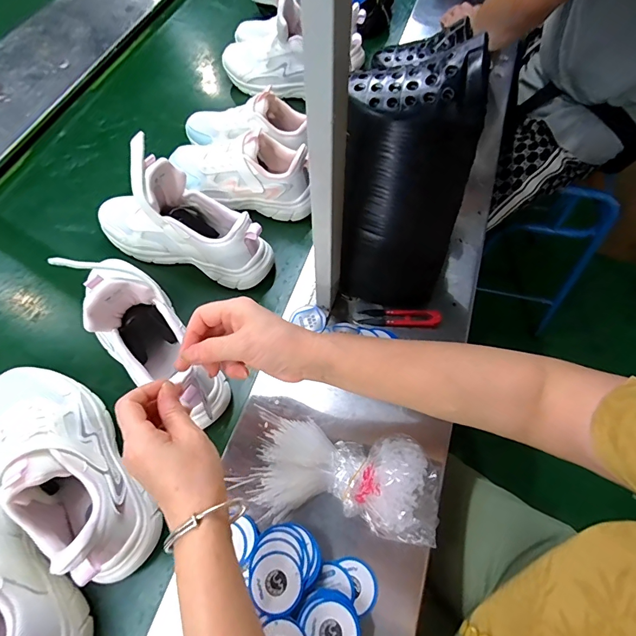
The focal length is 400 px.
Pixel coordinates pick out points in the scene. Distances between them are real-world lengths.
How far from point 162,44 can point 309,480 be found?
92.2 centimetres

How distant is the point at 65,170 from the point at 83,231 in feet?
0.484

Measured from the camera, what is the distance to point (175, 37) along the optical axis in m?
0.844

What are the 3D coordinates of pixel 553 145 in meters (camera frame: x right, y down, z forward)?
(0.439, -0.322, 0.741)

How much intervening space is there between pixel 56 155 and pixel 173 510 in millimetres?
699

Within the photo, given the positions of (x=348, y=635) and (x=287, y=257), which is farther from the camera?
(x=287, y=257)

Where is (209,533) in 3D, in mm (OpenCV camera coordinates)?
(-79, 157, 289)

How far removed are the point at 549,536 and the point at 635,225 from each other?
1232mm

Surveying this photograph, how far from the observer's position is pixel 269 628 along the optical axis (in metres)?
0.339

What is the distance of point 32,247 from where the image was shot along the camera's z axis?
0.618 meters

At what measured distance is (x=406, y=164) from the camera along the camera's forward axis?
0.392 m

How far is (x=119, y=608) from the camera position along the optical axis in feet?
1.318

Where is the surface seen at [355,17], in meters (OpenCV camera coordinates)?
(0.069, -0.564, 0.743)

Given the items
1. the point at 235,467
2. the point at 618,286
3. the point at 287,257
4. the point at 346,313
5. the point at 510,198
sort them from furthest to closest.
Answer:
the point at 618,286, the point at 510,198, the point at 287,257, the point at 346,313, the point at 235,467

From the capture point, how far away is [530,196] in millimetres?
793

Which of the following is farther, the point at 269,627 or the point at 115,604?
the point at 115,604

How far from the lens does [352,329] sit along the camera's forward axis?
510mm

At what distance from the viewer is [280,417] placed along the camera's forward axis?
450mm

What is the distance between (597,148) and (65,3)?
1.180 m

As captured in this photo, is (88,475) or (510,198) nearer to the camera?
(88,475)

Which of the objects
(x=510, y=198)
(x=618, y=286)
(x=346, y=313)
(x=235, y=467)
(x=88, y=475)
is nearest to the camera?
(x=88, y=475)

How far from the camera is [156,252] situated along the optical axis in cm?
57.3

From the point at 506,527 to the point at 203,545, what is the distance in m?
0.395
